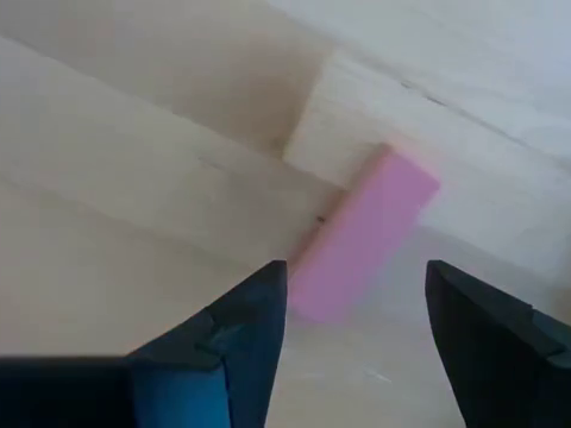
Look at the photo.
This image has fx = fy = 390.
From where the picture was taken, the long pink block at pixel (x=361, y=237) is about 0.171 meters away.
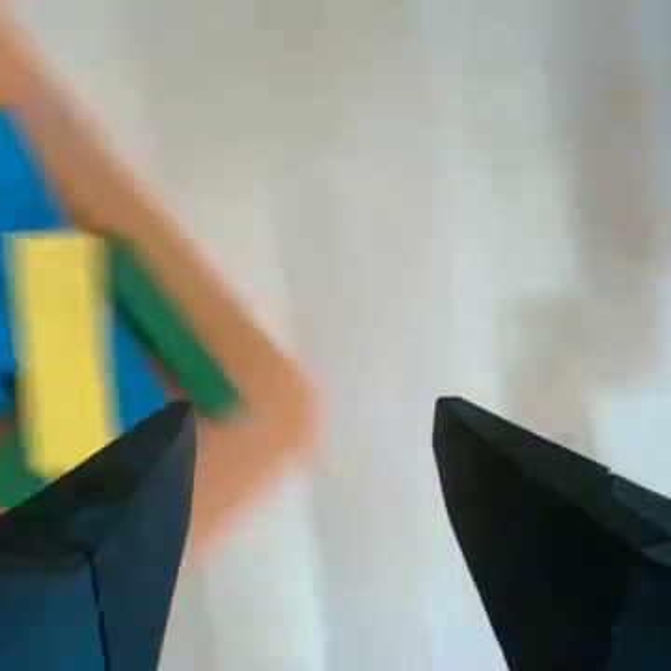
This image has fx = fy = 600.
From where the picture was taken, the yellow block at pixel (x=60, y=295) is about 0.179 meters away.
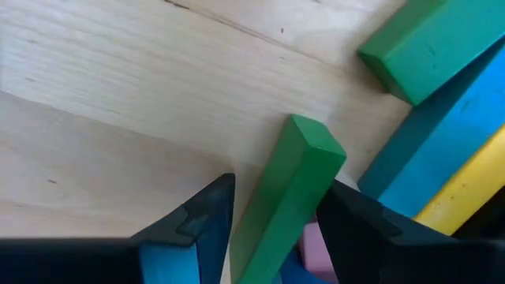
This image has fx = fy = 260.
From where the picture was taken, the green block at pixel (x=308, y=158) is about 0.078 meters away.
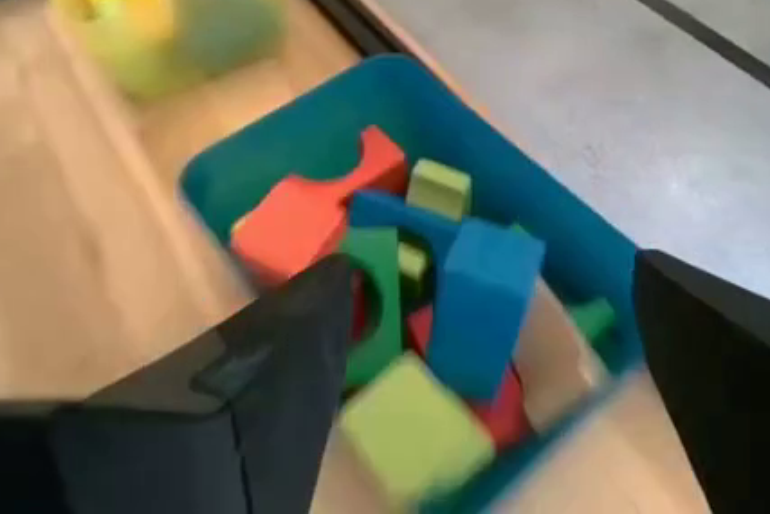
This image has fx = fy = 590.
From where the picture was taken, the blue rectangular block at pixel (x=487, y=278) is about 0.184 meters away.
